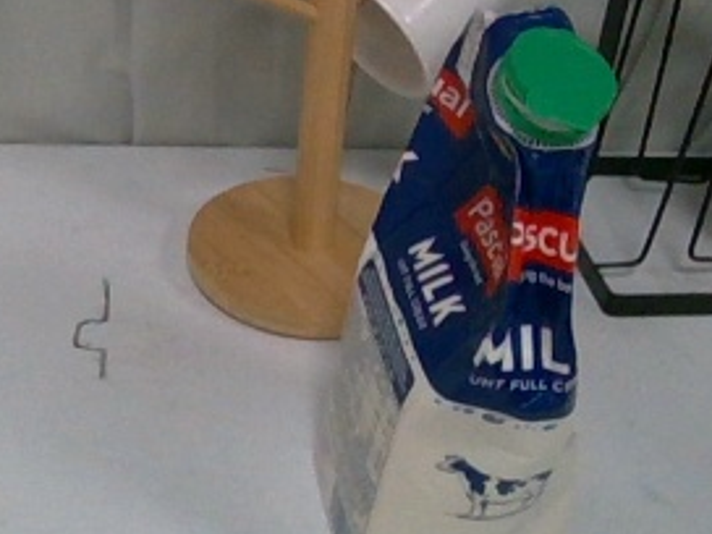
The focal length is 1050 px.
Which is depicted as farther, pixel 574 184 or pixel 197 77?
pixel 197 77

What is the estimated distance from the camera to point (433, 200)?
1.188 ft

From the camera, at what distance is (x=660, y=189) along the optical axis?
64.2cm

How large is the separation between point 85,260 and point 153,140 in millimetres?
114

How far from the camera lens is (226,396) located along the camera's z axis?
46.7cm

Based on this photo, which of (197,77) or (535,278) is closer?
(535,278)

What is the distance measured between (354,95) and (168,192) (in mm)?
125

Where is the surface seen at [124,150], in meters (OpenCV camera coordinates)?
(-0.140, -0.070, 0.621)

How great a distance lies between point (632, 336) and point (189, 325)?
21.3cm

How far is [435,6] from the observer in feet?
1.526

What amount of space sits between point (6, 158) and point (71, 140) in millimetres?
41

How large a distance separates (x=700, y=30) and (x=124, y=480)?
388 millimetres

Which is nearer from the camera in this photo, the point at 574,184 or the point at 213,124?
the point at 574,184

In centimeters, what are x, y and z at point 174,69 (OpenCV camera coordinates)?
(-10.2, -11.1, 57.5)

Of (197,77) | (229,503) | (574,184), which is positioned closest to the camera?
(574,184)

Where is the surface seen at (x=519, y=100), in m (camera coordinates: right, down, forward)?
(0.042, -0.044, 0.279)

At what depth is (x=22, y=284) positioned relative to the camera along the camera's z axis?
511mm

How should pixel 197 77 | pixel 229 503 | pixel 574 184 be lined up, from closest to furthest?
pixel 574 184 < pixel 229 503 < pixel 197 77

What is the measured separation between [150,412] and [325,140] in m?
0.149

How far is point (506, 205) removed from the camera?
1.018ft

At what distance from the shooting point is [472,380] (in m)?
0.310

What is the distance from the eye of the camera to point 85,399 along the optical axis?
455mm

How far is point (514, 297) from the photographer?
30.3cm
